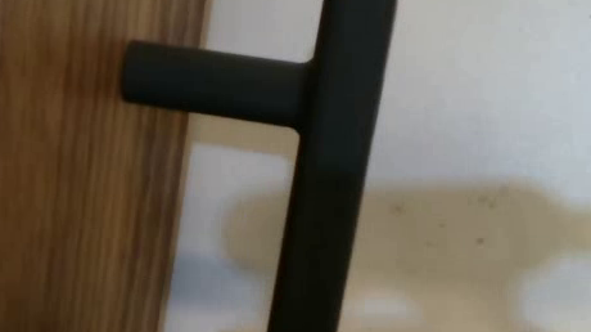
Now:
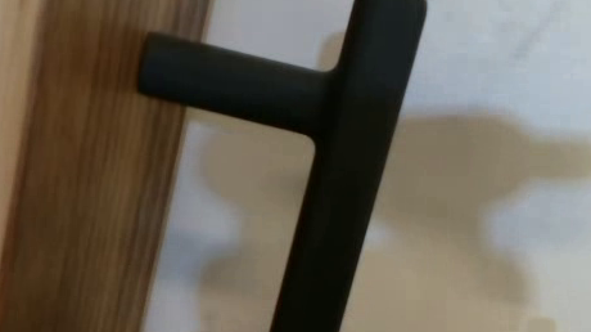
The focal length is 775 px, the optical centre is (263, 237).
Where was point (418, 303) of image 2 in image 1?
out of view
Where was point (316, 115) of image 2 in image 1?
moved
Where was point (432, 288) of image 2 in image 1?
out of view
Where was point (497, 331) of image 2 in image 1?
out of view
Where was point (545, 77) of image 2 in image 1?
out of view
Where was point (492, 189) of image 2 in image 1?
out of view
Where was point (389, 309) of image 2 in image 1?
out of view
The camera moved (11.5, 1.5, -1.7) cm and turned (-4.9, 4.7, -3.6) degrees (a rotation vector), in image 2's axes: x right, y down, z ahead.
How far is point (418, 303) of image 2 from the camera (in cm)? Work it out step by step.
Same point in image 1: out of view, so can't triangulate
Estimated depth ≈ 23.4 cm
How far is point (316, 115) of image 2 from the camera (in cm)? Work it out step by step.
Same point in image 1: it moved, so can't triangulate
Estimated depth ≈ 16.1 cm
